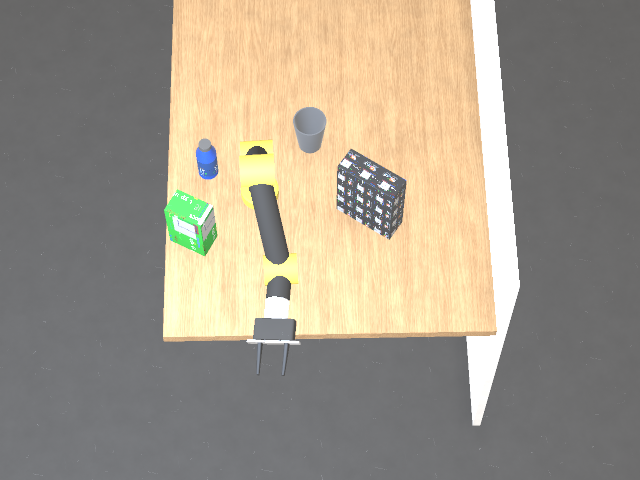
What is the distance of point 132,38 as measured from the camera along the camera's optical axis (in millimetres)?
4474

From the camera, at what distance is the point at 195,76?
3683 millimetres

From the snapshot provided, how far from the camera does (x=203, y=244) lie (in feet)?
11.151

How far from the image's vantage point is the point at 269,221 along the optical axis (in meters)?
3.200

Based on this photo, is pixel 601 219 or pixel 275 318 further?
pixel 601 219

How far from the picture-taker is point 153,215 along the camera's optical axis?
419.7 centimetres

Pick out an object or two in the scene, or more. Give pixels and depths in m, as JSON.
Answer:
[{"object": "box", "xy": [191, 222], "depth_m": 3.321}, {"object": "cup", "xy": [309, 128], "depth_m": 3.584}]

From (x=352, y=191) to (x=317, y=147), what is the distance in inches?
8.93

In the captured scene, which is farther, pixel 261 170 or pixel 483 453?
pixel 483 453

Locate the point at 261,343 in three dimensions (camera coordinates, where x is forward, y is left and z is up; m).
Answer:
(3.217, 0.128, -0.227)

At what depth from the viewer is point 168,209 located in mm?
3336

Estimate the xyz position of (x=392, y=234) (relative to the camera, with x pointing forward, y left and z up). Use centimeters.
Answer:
(347.1, -17.2, 1.3)

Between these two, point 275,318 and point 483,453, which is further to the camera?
point 483,453

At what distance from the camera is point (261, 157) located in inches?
124.53

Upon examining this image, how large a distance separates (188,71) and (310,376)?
0.898m

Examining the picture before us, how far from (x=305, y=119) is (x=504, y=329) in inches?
27.84

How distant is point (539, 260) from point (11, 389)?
4.933ft

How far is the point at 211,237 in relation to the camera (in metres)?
3.436
